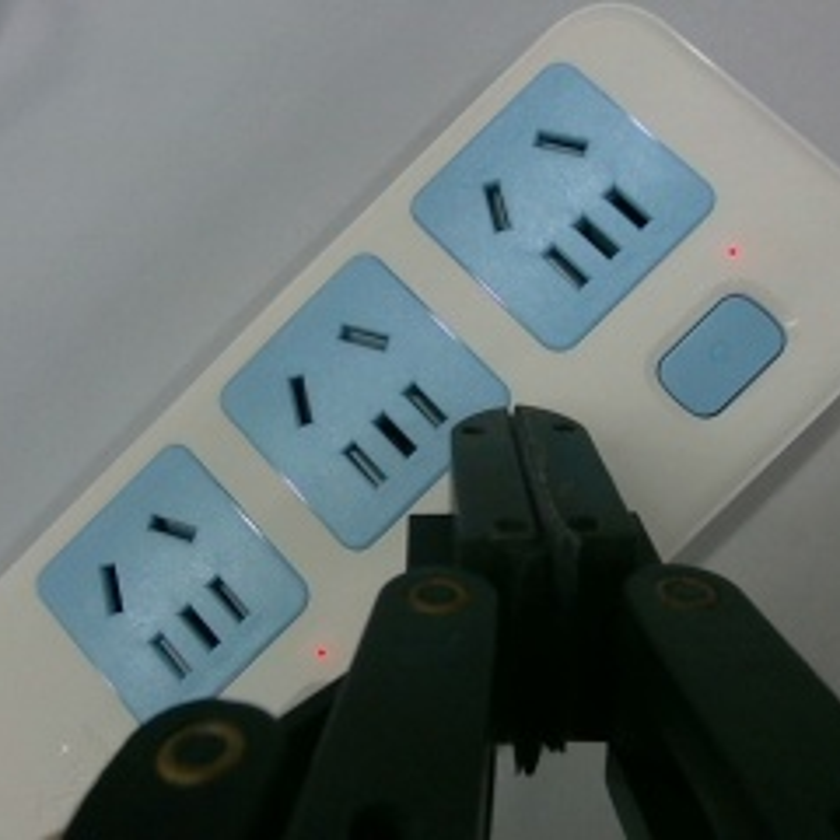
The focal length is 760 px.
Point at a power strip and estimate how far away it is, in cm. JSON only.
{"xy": [411, 421], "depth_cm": 11.5}
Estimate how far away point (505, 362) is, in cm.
11.4
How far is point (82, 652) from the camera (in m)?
0.118
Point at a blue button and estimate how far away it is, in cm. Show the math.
Position in the image: (722, 351)
Edges: (677, 400), (766, 311)
Size in pixels = sqrt((766 - 677)^2 + (400 - 311)^2) = 126 px
True size: about 1.8 cm
Distance from the camera = focal length * true size / size in pixels = 760 * 1.8 / 126 = 10.9 cm
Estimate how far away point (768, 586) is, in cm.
13.4
